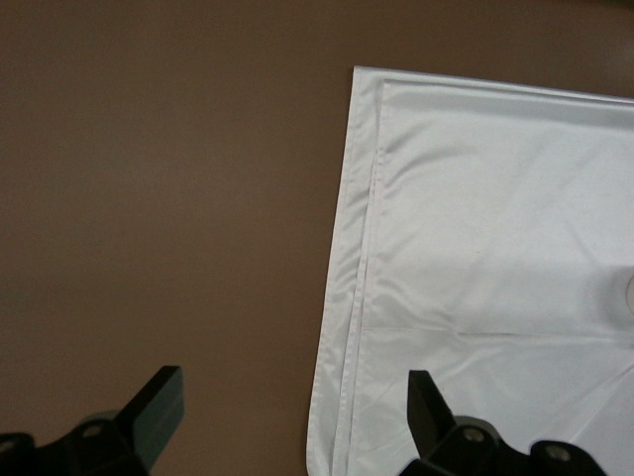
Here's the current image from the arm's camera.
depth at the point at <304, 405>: 58 cm
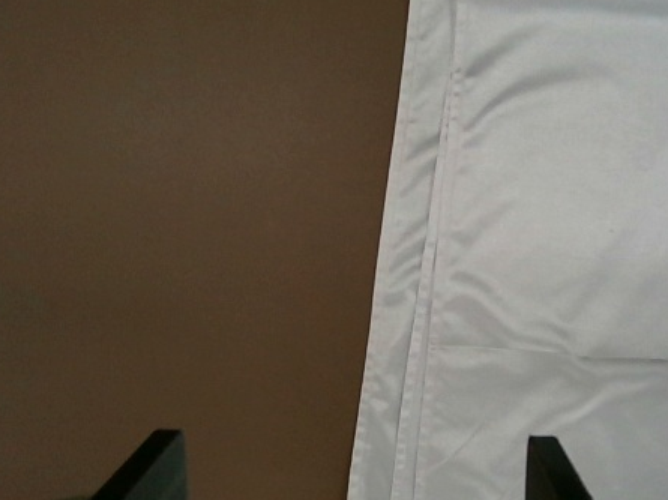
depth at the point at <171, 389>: 61 cm
